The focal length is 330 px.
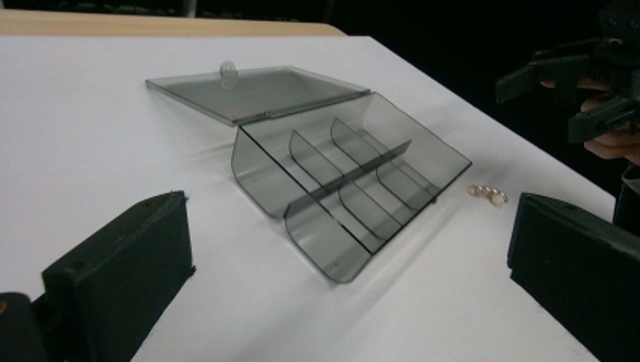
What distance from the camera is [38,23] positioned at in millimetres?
332

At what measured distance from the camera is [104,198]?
19.7 centimetres

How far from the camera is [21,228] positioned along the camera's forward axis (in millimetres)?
168

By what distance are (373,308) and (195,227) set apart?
0.405 feet

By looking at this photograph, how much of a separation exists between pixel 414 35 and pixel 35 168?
4.190ft

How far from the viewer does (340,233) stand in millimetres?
187

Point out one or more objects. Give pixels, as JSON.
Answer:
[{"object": "clear grey plastic organiser box", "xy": [355, 181]}]

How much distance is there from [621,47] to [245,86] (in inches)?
13.33

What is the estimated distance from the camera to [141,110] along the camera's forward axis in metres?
0.264

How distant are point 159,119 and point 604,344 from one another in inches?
11.20

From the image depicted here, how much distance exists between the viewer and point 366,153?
0.332m

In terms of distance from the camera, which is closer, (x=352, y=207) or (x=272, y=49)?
(x=352, y=207)

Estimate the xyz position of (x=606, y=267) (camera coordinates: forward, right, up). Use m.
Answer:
(0.063, 0.056, -0.017)

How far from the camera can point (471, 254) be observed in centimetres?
27.9

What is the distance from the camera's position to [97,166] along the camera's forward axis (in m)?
0.211

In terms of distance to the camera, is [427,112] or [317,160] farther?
[427,112]

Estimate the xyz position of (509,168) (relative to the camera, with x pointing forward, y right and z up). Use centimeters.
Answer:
(43.6, 25.6, 1.6)

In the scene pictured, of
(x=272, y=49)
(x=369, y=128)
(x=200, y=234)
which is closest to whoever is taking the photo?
(x=200, y=234)
